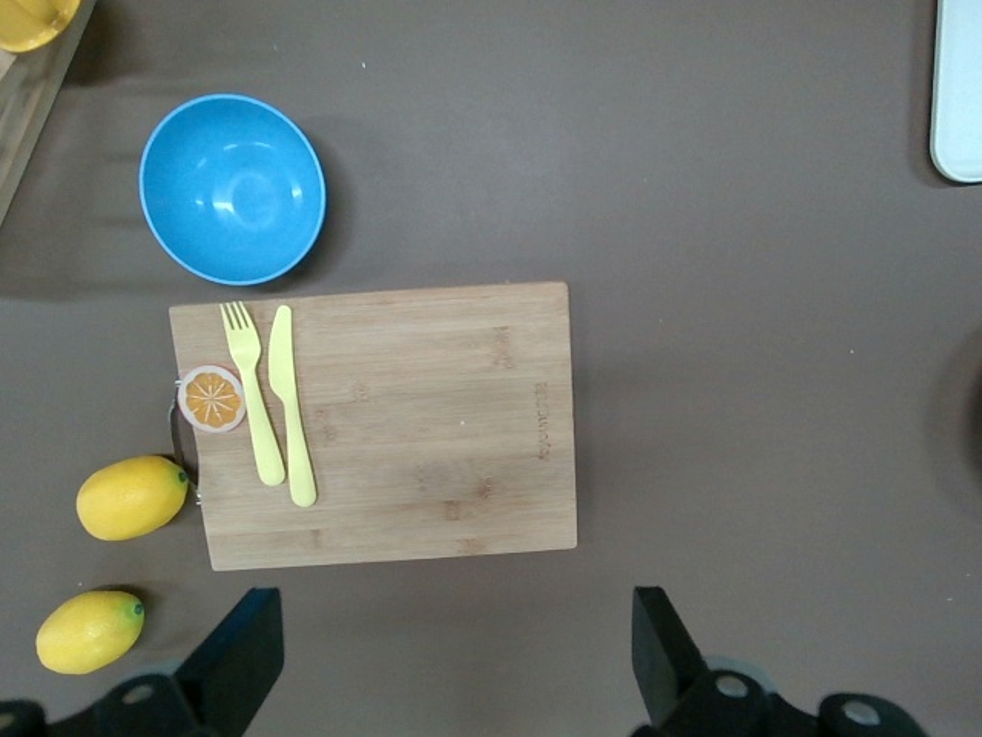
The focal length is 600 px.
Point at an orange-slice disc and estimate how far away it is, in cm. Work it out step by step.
Pixel: (209, 395)
Endpoints: (211, 366), (211, 432)
Apparent size = 432 - 366 = 66 px
Physical size ~ 5.6 cm
Depth = focal length * physical size / apparent size = 600 * 5.6 / 66 = 50.9 cm
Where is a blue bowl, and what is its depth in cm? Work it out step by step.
Pixel: (233, 191)
Endpoints: (168, 253), (295, 126)
Apparent size = sqrt((295 - 168)**2 + (253 - 126)**2) = 180 px
Physical size ~ 13.3 cm
Depth = focal length * physical size / apparent size = 600 * 13.3 / 180 = 44.3 cm
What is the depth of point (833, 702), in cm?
9.8
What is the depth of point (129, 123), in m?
0.47
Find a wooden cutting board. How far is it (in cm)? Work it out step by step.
Pixel: (438, 390)
Endpoints: (195, 437), (570, 415)
Apparent size = sqrt((570 - 195)**2 + (437 - 415)**2) = 376 px
Physical size ~ 32.2 cm
Depth = focal length * physical size / apparent size = 600 * 32.2 / 376 = 51.4 cm
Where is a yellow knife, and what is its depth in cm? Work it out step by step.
Pixel: (281, 338)
Endpoints: (275, 314), (302, 506)
Apparent size = sqrt((302 - 275)**2 + (506 - 314)**2) = 194 px
Physical size ~ 16.7 cm
Depth = focal length * physical size / apparent size = 600 * 16.7 / 194 = 51.6 cm
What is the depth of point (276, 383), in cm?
49.6
